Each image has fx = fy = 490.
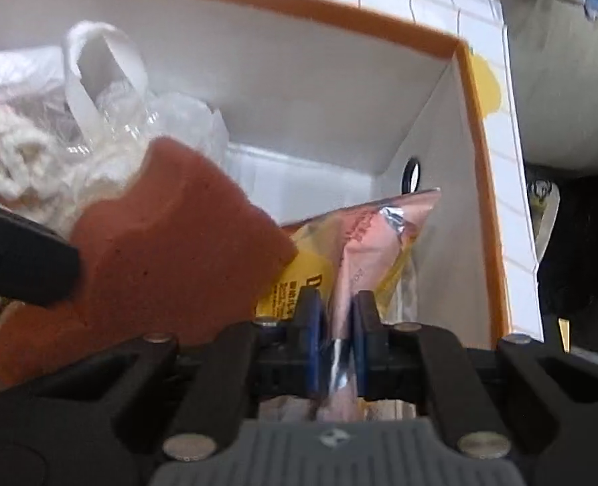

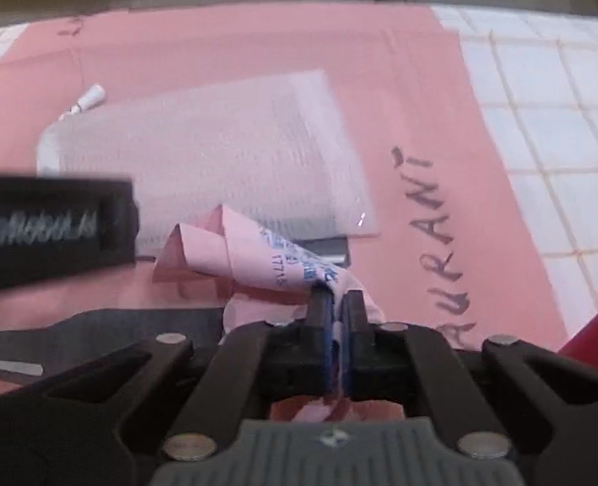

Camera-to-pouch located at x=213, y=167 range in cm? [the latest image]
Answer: 22.0
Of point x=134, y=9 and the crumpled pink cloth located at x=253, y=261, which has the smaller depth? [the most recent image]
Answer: crumpled pink cloth located at x=253, y=261
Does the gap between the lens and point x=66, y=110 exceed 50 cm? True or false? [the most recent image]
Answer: False
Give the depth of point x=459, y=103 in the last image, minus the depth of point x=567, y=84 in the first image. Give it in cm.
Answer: -30.5
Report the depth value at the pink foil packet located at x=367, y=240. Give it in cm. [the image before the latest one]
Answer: 15.0
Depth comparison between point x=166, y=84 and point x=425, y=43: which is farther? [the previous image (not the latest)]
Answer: point x=166, y=84
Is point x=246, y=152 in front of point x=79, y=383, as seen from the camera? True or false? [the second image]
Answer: False
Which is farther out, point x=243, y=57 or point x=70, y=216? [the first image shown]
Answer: point x=243, y=57
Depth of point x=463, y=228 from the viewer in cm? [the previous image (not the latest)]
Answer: 18.0
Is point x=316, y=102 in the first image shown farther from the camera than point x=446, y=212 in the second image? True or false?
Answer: True
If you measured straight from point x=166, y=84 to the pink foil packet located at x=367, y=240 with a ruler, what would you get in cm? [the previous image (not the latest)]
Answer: 14.9
